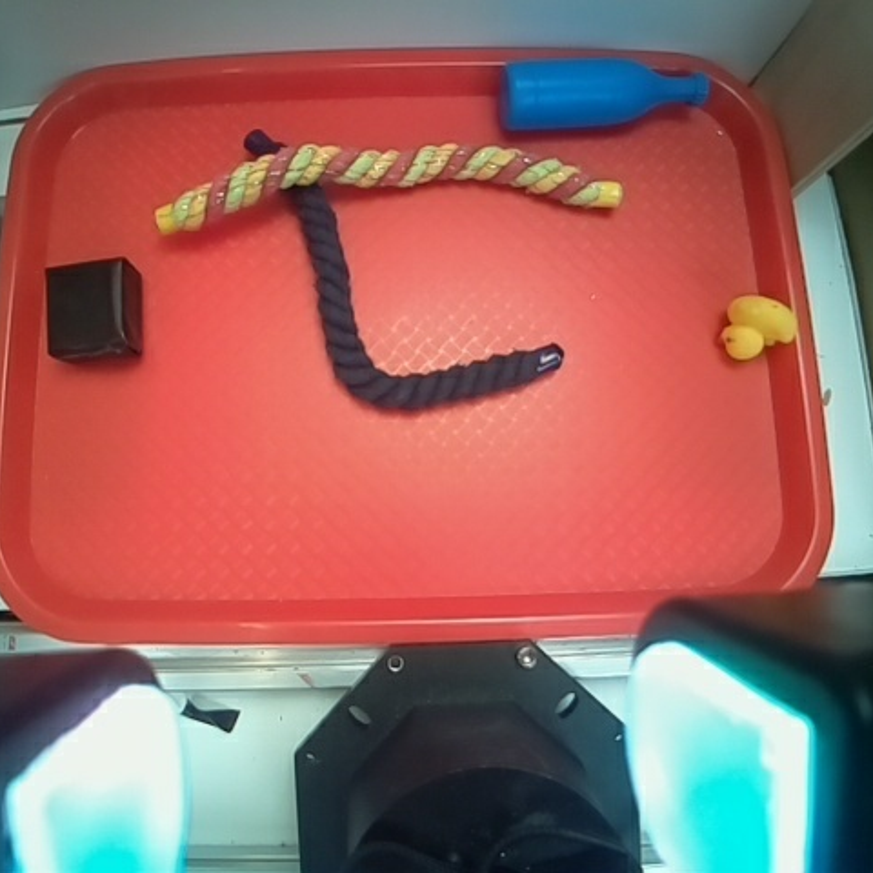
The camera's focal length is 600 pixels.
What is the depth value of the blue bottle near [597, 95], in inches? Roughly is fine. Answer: Roughly 12 in
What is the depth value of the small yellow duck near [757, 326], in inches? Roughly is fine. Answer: Roughly 12 in
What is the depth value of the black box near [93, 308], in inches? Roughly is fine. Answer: Roughly 11 in
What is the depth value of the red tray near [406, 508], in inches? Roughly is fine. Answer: Roughly 11 in
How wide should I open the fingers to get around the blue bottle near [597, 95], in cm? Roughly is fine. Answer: Roughly 3 cm
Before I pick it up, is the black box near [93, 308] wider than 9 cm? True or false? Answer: False
